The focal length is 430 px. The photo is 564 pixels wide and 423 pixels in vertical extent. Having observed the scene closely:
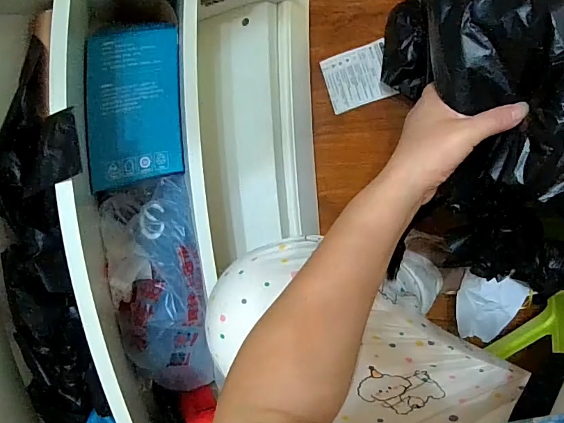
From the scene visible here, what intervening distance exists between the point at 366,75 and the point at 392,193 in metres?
0.468

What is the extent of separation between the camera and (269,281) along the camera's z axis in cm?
35.5

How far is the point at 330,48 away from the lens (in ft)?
2.416

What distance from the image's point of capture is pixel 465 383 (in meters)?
0.345

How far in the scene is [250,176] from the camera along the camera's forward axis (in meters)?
0.721

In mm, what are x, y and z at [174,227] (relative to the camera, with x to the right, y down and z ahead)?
(-142, 16, 555)

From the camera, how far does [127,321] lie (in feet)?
1.783

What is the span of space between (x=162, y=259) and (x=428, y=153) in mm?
382

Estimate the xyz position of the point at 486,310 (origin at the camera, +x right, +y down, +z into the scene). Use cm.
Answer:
(33.3, 15.6, 62.9)

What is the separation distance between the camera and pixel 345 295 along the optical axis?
28.6 cm

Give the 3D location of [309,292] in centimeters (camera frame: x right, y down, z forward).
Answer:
(1.9, 5.6, 29.0)

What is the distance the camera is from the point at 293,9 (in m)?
0.694

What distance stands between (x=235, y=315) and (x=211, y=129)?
0.484 meters

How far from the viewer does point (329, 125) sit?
76.8 centimetres

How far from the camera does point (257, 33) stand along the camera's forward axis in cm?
68.2
